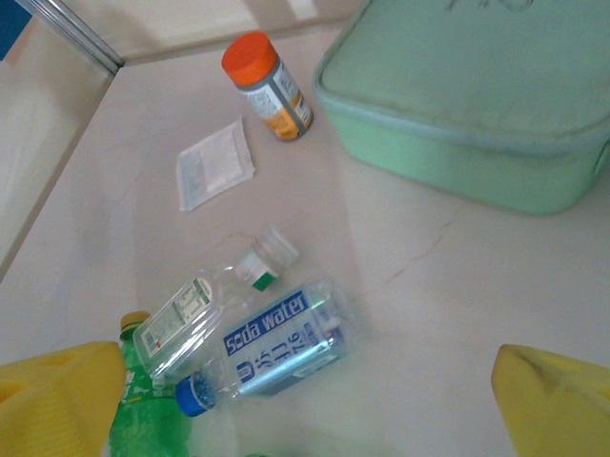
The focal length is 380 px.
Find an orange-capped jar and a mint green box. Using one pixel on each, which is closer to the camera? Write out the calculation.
Orange-capped jar: pixel (253, 64), depth ≈ 33.7 cm
Mint green box: pixel (477, 99), depth ≈ 24.3 cm
Depths: 24.3 < 33.7
Closer to the camera: mint green box
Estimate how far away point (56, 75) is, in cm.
66.3
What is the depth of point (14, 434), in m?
0.06
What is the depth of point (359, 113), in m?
0.28
